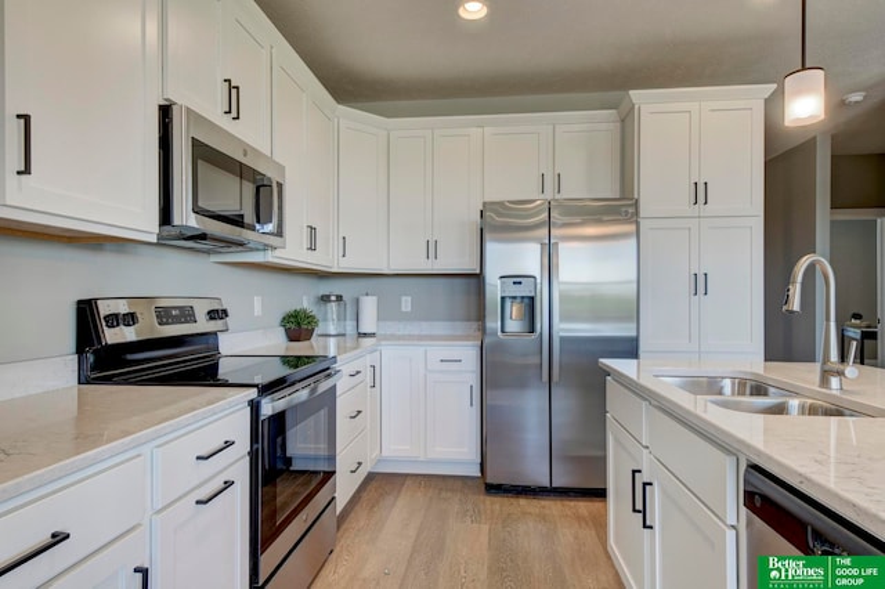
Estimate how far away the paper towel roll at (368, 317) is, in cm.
345.1
